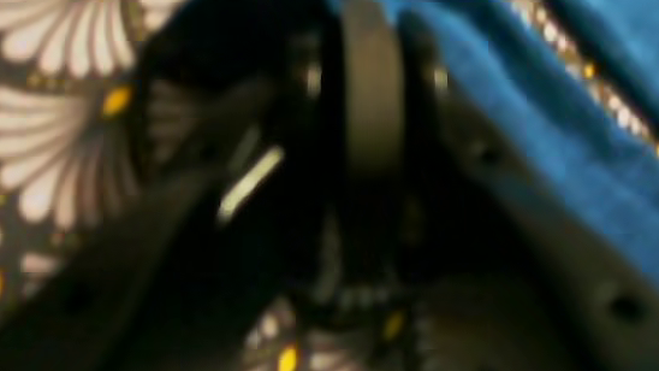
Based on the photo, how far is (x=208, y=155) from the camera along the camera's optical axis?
0.284ft

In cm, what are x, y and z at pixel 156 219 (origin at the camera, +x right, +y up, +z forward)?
(-1.9, -0.4, 7.6)

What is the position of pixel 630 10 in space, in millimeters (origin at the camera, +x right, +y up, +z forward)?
(97, 56, 201)

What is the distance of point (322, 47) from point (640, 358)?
0.066 metres

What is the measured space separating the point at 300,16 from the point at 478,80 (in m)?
0.072

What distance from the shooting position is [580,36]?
18.8 cm

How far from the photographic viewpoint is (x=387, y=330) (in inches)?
6.08

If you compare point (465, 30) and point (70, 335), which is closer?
point (70, 335)

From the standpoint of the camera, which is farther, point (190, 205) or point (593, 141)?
point (593, 141)

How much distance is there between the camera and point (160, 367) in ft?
0.225

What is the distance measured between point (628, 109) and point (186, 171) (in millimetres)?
161

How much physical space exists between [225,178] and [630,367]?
0.158 feet

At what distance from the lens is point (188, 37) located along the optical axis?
132 millimetres

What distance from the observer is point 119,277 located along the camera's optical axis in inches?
2.68

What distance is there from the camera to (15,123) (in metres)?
0.119

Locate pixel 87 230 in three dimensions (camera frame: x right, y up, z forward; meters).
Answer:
(-0.045, -0.008, 0.124)

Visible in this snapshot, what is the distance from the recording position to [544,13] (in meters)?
0.184

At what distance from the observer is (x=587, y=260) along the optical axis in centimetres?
6.8

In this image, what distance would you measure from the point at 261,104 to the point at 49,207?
0.052 metres

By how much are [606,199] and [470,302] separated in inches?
4.79
